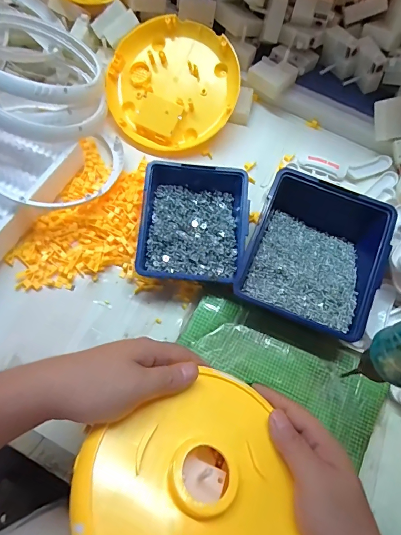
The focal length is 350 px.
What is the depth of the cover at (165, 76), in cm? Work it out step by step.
Opposite edges: (173, 14), (173, 155)
Physical size ~ 20.3 cm
Size in the image = 155 - 14 = 141 px
Depth = focal length * physical size / size in the image = 350 * 20.3 / 141 = 50.4 cm
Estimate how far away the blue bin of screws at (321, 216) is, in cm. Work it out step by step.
Opposite edges: (346, 189), (296, 323)
Physical size ~ 16.9 cm
Size in the image = sqrt((346 - 296)**2 + (323 - 189)**2) = 143 px
Depth = focal length * physical size / size in the image = 350 * 16.9 / 143 = 41.4 cm
